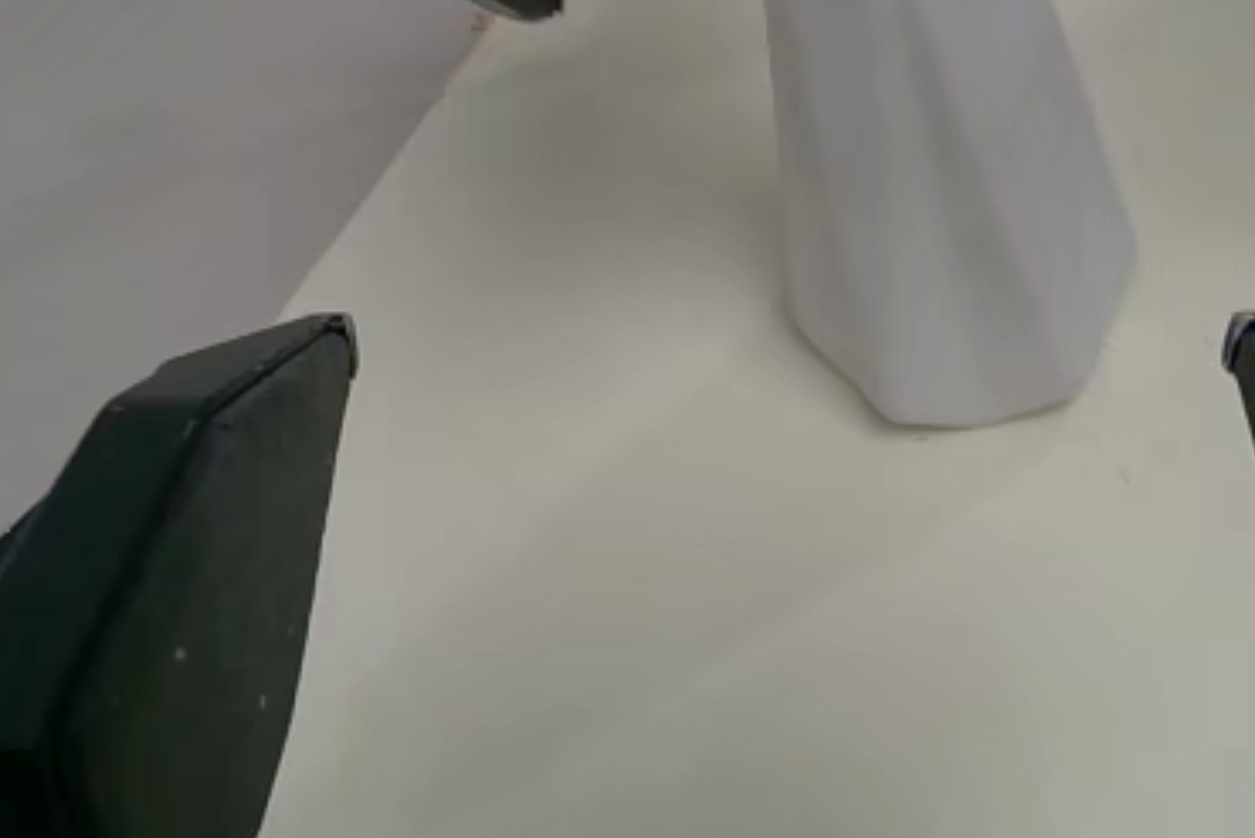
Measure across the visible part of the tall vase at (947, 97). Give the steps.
Physical size ≈ 5.8 cm
Opposite edges: (781, 153), (1071, 56)
Apparent size = √((1071 − 781)² + (153 − 56)²) = 306 px
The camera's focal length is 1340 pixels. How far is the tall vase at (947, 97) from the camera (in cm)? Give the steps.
Distance from the camera = focal length × physical size / apparent size = 1340 × 5.8 / 306 = 25.4 cm
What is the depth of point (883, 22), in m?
0.227
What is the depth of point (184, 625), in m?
0.069
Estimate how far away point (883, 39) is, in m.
0.229
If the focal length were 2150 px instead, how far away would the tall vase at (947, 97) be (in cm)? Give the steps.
Distance from the camera = focal length × physical size / apparent size = 2150 × 5.8 / 306 = 40.8 cm
